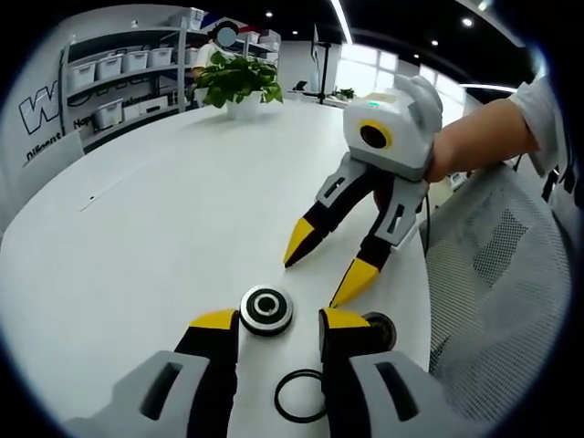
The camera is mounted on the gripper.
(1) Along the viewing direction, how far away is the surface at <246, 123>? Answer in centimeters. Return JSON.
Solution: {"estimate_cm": 64.3}
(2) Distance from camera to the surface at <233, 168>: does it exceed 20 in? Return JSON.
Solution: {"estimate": false}
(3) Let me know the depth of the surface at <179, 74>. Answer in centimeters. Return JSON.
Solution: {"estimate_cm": 150.7}
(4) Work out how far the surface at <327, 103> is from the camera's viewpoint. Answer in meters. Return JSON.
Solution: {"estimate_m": 2.919}
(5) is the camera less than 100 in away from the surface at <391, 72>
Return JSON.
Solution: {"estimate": false}
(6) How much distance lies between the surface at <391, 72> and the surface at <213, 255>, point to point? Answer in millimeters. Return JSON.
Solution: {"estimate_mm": 5802}
